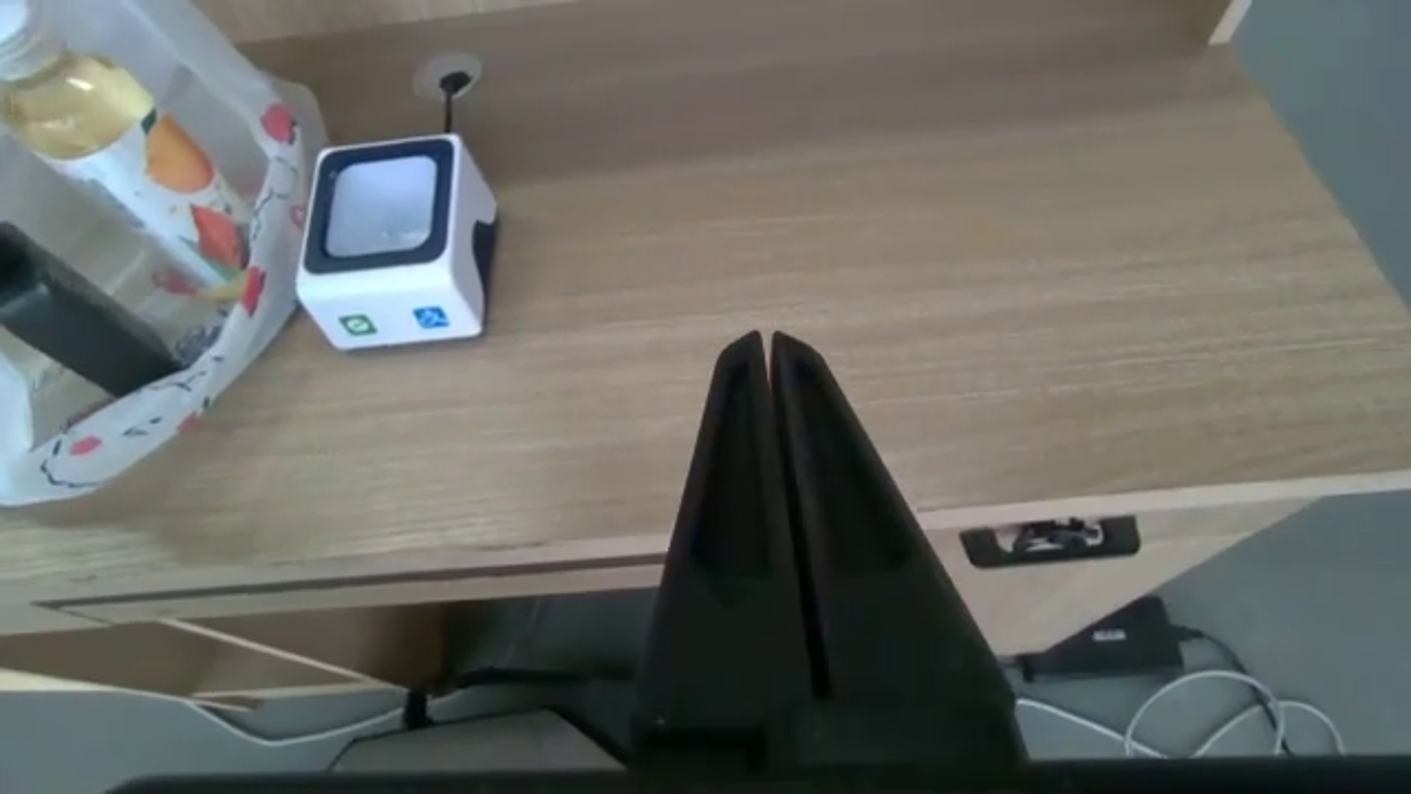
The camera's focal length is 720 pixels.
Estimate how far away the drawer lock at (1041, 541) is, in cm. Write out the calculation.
Real size ≈ 10.0 cm
Edges: (965, 549), (1138, 533)
Apparent size = √((1138 - 965)² + (549 - 533)²) = 174 px
Depth = focal length · real size / apparent size = 720 · 10.0 / 174 = 41.4 cm
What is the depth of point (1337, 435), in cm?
36.7
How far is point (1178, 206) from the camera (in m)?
0.447
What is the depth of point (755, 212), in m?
0.465
